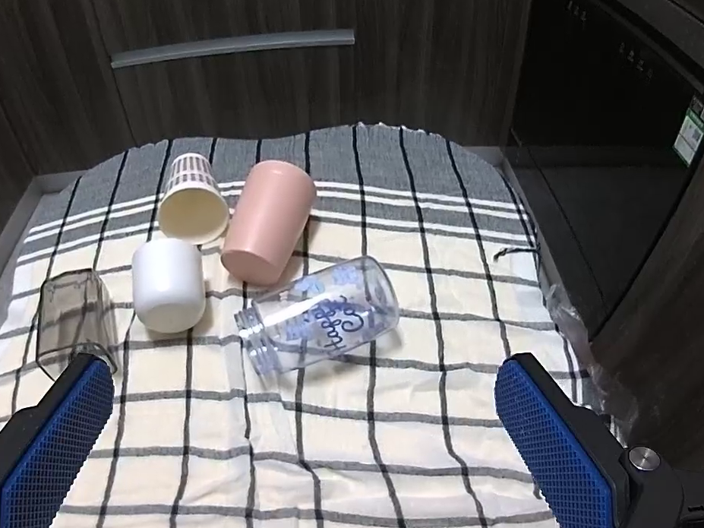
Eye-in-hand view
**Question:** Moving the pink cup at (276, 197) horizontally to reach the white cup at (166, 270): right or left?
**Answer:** left

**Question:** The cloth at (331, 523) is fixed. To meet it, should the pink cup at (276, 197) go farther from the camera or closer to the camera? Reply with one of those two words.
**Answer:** closer

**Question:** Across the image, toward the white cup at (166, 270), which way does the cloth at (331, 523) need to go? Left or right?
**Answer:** left

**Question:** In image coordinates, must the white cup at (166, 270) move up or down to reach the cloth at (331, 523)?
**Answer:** down

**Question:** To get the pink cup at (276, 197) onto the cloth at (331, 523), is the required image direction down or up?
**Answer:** down

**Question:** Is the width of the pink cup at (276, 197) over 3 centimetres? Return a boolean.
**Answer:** True

